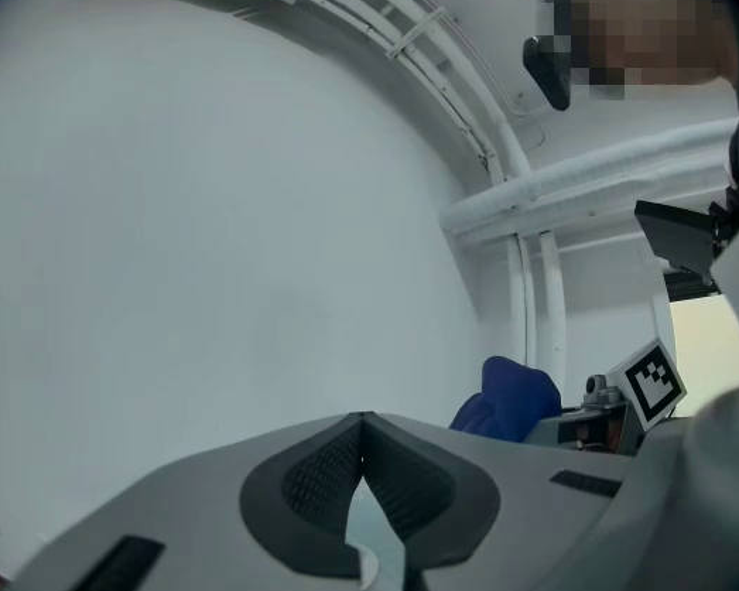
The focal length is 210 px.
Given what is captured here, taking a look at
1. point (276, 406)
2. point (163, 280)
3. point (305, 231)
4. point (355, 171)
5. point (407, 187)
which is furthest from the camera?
point (407, 187)

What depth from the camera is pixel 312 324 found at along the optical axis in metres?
0.583

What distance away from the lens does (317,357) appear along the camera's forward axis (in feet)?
1.891

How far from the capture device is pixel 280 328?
523 mm

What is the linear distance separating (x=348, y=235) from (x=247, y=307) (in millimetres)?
403

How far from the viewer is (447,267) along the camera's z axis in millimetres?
1123

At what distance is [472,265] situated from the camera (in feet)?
4.458

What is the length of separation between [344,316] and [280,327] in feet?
0.662

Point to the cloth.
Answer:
(509, 398)

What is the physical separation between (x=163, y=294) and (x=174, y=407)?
0.252 meters

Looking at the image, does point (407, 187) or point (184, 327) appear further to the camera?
point (407, 187)

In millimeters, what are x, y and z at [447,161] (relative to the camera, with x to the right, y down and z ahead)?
(583, -1001, 1421)

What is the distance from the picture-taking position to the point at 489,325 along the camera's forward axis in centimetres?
126.3

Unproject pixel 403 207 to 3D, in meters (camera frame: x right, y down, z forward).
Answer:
(0.158, -0.410, 0.952)

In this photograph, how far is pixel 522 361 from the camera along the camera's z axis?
0.863 m

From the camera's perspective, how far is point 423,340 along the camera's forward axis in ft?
2.939

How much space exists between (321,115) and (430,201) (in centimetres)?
70.1

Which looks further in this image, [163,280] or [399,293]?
[399,293]
